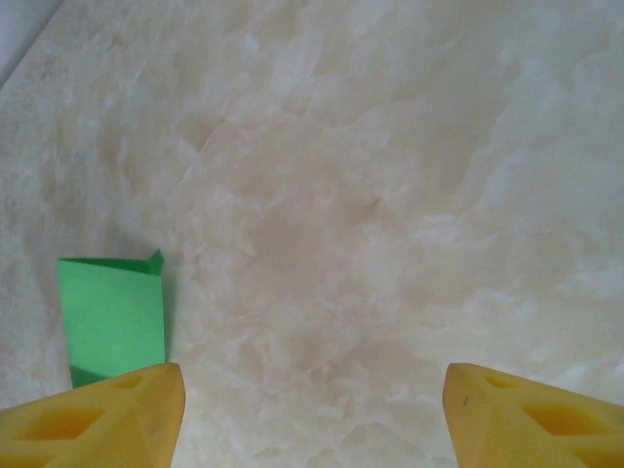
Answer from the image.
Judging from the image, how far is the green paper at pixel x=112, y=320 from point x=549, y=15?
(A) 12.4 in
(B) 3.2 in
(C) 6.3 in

(A)

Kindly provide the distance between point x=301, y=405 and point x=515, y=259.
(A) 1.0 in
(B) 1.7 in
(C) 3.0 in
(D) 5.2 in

(D)

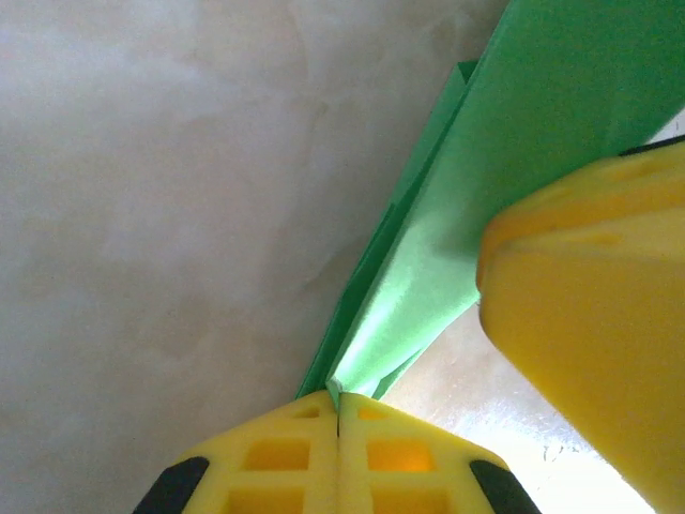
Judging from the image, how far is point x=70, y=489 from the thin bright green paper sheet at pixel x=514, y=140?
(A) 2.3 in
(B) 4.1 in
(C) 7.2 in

(B)

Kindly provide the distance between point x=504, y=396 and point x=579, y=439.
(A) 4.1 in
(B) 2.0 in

(B)

